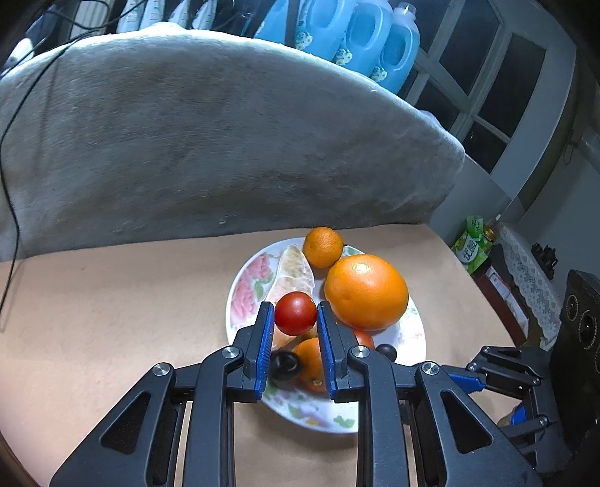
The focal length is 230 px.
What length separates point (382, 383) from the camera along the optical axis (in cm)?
6.2

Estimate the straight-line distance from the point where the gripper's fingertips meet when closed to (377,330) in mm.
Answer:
95

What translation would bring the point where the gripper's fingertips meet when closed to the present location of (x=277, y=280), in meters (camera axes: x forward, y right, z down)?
(0.052, -0.014, -0.010)

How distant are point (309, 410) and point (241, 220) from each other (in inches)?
7.17

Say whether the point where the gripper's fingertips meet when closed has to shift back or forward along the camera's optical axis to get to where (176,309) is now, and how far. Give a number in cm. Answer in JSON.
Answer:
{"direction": "forward", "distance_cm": 3.2}

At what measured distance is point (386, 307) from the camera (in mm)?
167

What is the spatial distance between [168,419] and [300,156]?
0.205m

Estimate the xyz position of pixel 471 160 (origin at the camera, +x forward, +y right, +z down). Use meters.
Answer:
(0.335, 0.352, -0.176)

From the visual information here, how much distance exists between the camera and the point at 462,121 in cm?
124.4

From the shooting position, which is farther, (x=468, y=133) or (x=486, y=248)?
(x=468, y=133)

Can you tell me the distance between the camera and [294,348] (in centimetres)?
15.0

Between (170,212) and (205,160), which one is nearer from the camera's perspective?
(205,160)

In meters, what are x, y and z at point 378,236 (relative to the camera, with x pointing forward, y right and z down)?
(0.326, 0.122, -0.017)

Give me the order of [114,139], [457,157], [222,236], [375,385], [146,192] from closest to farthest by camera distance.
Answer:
[375,385] < [114,139] < [146,192] < [222,236] < [457,157]

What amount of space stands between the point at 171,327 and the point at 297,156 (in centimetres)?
17.8

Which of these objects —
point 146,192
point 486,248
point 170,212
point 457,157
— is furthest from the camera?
point 486,248

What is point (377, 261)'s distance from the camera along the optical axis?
0.181 m

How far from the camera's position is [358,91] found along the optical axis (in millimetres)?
161

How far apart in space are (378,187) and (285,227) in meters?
0.128

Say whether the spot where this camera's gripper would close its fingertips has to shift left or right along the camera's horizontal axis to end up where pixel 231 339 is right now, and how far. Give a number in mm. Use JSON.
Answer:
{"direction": "left", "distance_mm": 40}

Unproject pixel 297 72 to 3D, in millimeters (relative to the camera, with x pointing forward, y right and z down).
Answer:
(133, 1, -129)

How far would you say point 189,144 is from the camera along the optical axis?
145 millimetres

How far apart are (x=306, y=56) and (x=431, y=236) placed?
36.6 cm

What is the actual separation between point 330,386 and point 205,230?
192 mm

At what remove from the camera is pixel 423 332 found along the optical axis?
7.24 inches

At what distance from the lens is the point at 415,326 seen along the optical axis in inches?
7.52

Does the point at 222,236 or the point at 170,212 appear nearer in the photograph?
the point at 170,212
